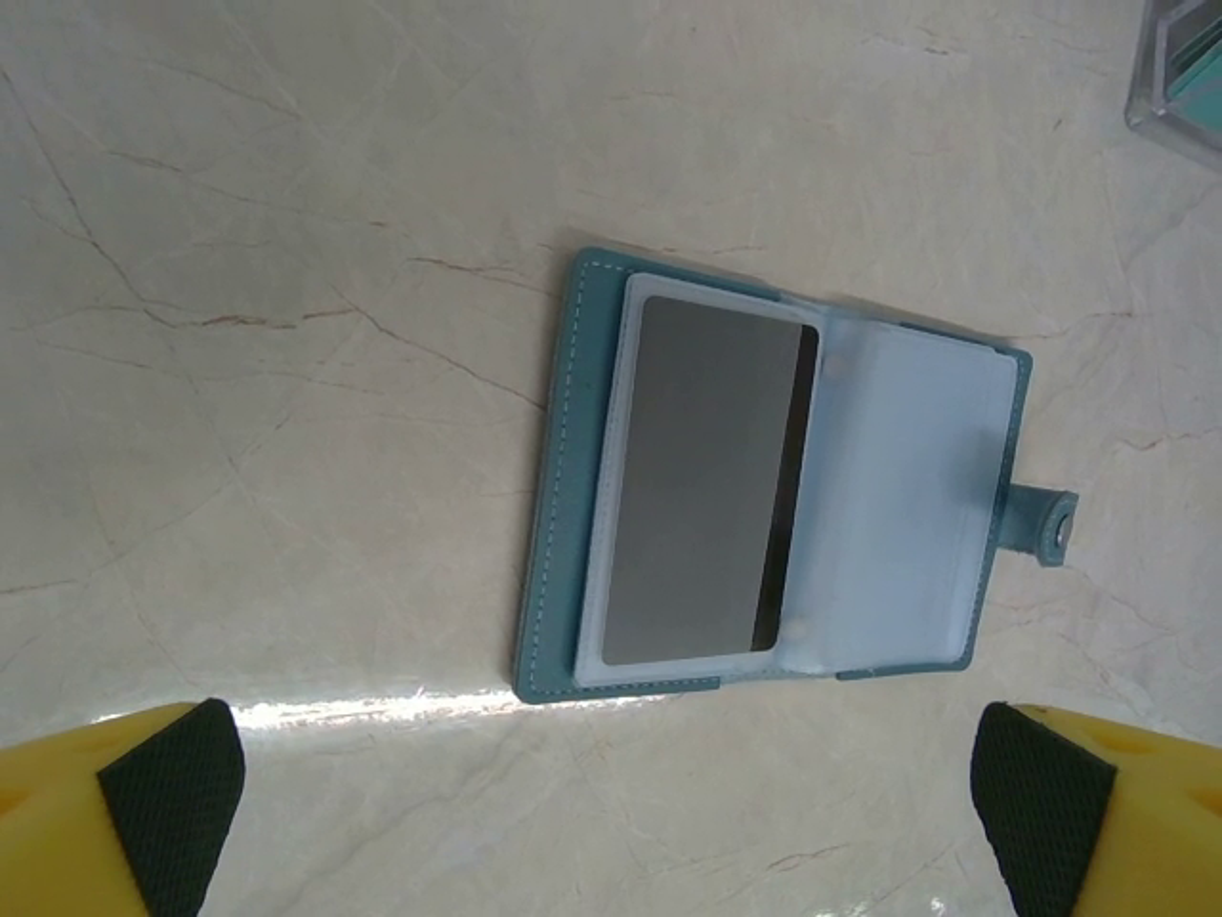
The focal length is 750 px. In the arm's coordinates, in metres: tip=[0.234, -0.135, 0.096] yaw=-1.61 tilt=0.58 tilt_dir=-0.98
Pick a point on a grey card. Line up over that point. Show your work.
Grey card: at (705, 480)
Where the gripper would land: (429, 582)
Offset right in the image ≈ 0.063 m
Offset up in the image ≈ 0.019 m
Image right, in the arm's axes = (cos(yaw), sin(yaw)) = (cos(-1.61), sin(-1.61)) = (-0.039, -0.999)
Image up, in the arm's axes = (-sin(yaw), cos(yaw)) = (0.999, -0.039)
Move = offset right × image right + offset up × image up = 0.063 × (-0.039, -0.999) + 0.019 × (0.999, -0.039) = (0.017, -0.064) m
Target = tip + move = (0.234, -0.135) + (0.017, -0.064) = (0.251, -0.199) m
Length of the move = √(0.017² + (-0.064)²) = 0.066 m
Lined up before the move (within 0.02 m)? 0.066 ≥ 0.02, so no
